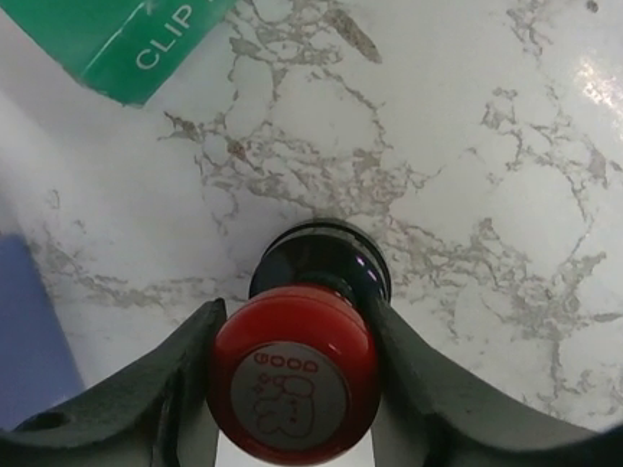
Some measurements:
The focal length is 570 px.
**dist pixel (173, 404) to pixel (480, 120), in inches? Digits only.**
4.8

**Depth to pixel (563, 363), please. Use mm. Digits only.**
176

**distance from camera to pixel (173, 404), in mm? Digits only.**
81

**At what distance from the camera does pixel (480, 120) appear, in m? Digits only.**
0.163

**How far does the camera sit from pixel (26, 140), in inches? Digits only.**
7.2

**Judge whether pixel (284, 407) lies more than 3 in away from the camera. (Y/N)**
Y

